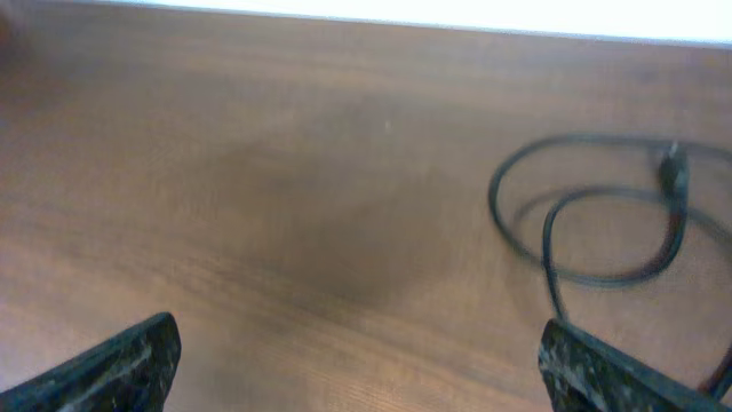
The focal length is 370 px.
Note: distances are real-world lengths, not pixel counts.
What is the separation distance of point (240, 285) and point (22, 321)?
0.196 metres

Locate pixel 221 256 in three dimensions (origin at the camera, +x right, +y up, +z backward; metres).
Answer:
(-0.126, -0.047, -0.329)

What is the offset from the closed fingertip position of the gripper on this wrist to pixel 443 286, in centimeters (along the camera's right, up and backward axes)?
(6.2, -2.9, -19.3)

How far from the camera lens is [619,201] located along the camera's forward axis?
0.308 metres

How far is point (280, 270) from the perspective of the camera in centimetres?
31.4

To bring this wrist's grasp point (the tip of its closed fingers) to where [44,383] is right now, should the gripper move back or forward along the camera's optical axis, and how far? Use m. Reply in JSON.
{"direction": "back", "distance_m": 0.034}

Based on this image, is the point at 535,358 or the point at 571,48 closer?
the point at 535,358

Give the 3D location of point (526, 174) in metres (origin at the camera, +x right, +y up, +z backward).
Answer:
(0.148, 0.027, -0.335)

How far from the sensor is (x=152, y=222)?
0.362m

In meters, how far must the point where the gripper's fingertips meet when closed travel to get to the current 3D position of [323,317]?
0.201

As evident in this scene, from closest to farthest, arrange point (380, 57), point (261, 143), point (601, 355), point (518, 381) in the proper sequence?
point (601, 355)
point (518, 381)
point (261, 143)
point (380, 57)

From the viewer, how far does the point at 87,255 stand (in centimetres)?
34.9

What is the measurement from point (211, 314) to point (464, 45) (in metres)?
0.407

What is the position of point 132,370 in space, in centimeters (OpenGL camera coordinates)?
(-4.7, -3.4, -7.4)

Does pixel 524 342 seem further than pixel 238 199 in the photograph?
No

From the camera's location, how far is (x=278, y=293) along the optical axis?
302 millimetres

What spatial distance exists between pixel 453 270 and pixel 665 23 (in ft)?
1.223

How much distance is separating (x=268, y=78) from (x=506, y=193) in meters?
0.320

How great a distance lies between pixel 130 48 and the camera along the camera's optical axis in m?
0.557

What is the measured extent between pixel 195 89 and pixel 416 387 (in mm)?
433

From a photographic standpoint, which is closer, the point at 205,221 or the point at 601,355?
the point at 601,355

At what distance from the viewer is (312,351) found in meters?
0.273

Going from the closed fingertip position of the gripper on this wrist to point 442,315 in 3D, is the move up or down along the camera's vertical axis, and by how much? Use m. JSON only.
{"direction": "down", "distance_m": 0.048}

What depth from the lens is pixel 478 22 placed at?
0.466m

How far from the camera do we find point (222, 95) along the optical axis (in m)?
0.461

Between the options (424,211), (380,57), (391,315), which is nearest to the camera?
(391,315)

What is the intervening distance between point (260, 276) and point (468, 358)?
6.91 inches
